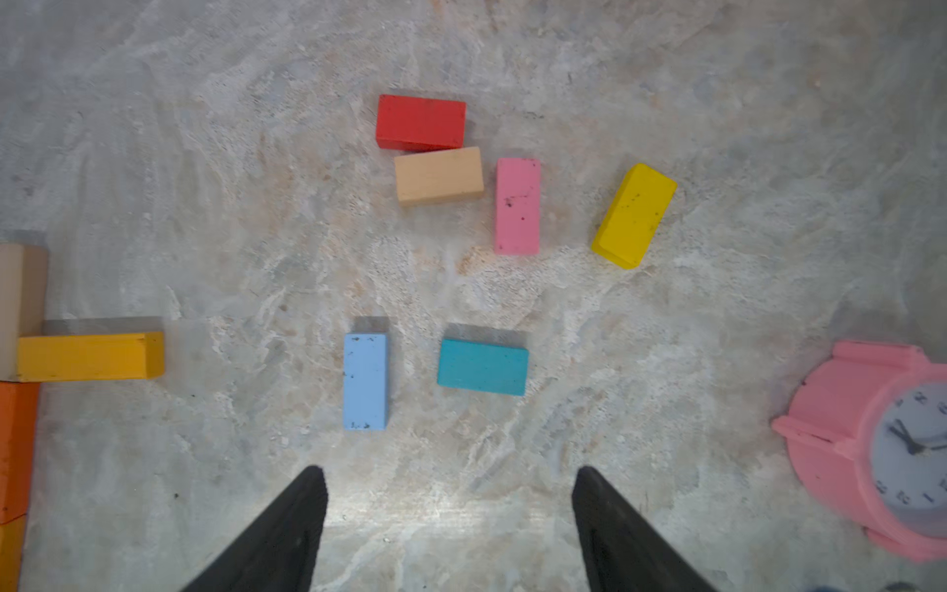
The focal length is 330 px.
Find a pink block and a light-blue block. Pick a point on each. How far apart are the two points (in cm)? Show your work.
Pink block: pixel (518, 171), depth: about 22.9 cm
Light-blue block: pixel (366, 346), depth: about 22.9 cm
Offset in the image plane: about 15.4 cm
Depth offset = 22.9 - 22.9 = 0.0 cm
Straight-line distance = sqrt(offset in the image plane^2 + depth offset^2) = sqrt(15.4^2 + 0.0^2) = 15.4 cm
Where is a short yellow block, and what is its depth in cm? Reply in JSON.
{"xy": [64, 356], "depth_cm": 22.9}
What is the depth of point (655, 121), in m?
0.244
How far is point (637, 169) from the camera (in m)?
0.227
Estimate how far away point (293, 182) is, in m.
0.246
